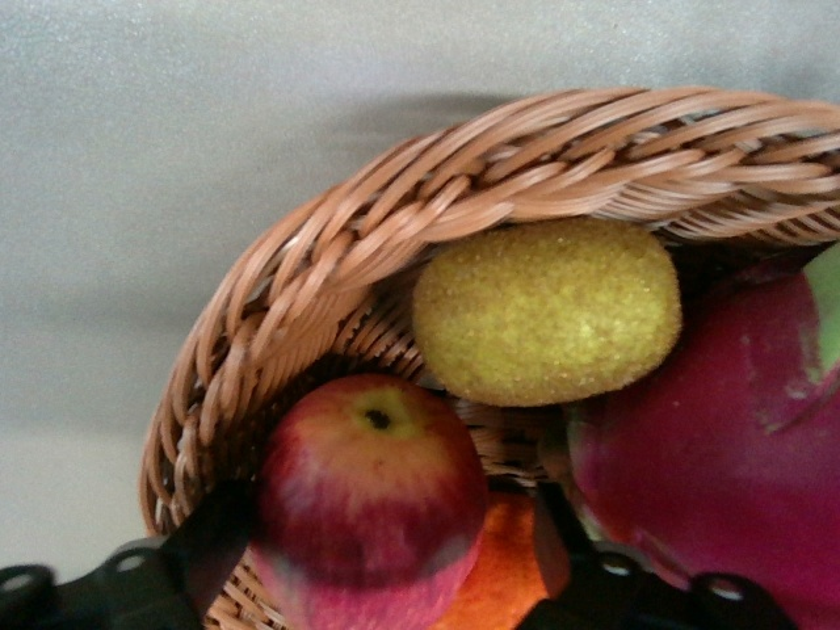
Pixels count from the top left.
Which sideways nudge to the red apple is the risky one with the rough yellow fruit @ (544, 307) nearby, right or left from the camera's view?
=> Right.
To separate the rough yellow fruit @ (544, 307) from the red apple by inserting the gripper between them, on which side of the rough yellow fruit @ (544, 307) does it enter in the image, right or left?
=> Left.
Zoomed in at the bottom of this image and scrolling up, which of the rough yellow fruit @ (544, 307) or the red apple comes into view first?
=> The red apple.
